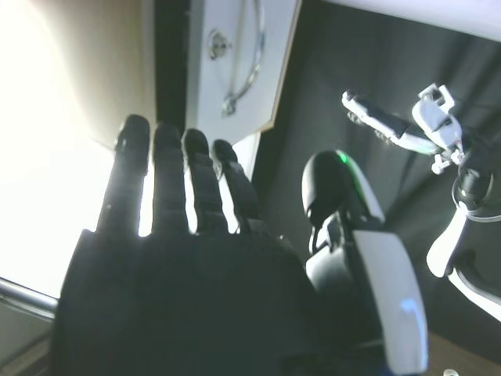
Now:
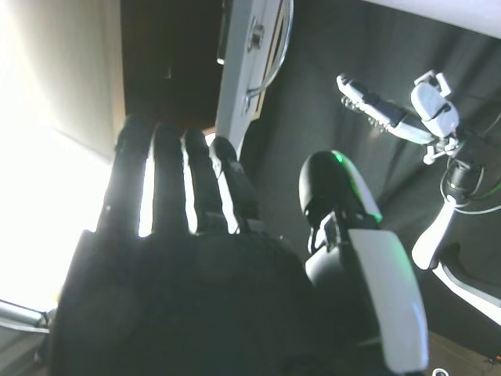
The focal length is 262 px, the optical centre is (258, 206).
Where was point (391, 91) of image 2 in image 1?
[399, 104]
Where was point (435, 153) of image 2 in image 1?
[442, 161]
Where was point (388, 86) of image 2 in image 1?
[398, 98]
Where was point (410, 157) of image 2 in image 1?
[421, 167]
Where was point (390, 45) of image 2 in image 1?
[398, 59]
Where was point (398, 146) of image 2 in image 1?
[409, 157]
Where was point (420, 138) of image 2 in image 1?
[426, 148]
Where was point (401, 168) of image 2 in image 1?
[412, 177]
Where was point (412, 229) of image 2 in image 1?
[426, 235]
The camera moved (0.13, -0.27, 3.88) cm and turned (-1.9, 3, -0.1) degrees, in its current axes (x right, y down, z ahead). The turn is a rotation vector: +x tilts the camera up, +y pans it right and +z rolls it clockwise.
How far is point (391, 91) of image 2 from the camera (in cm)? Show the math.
In image 1: (399, 104)
Lens distortion: small
With the camera's turn undone = (399, 104) rotated by (1.9, -3, 0.1) degrees = (384, 97)
Parallax in x = 384 - 391 = -7 px, too small to triangulate
Estimated depth ≈ 80.5 cm
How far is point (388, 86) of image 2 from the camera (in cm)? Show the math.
In image 1: (398, 98)
Lens distortion: small
With the camera's turn undone = (398, 98) rotated by (1.9, -3, 0.1) degrees = (383, 91)
Parallax in x = 383 - 388 = -5 px, too small to triangulate
Estimated depth ≈ 80.4 cm
